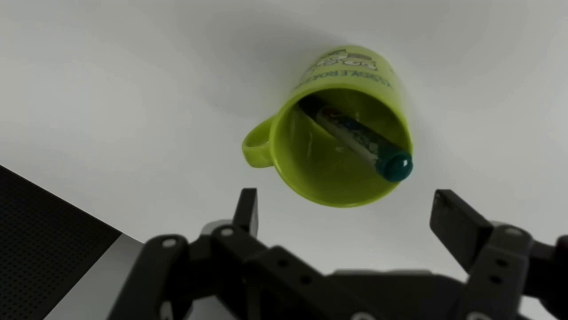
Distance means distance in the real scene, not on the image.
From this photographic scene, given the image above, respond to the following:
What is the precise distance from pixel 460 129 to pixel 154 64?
27.0 cm

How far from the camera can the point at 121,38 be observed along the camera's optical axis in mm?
290

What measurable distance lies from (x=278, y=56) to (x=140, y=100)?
5.89 inches

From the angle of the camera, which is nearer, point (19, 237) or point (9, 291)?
point (9, 291)

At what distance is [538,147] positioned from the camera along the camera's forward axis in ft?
0.846

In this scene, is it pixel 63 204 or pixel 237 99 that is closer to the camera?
pixel 237 99

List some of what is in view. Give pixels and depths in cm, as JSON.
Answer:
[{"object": "marker", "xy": [356, 135], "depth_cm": 20.1}]

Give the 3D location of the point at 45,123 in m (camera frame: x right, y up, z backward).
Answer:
(-0.271, 0.043, -0.368)

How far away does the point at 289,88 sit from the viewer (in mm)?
279

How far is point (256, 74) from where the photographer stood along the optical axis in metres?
0.279

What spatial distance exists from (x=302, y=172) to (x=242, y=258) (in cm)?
13.8

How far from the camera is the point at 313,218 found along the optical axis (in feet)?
1.153

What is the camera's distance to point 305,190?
0.215m

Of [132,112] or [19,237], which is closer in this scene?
[132,112]

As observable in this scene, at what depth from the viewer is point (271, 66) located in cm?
27.3

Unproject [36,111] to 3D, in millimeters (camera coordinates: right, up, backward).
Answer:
(-277, 55, -362)

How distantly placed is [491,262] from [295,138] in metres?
0.171

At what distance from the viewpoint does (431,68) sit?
0.804 ft
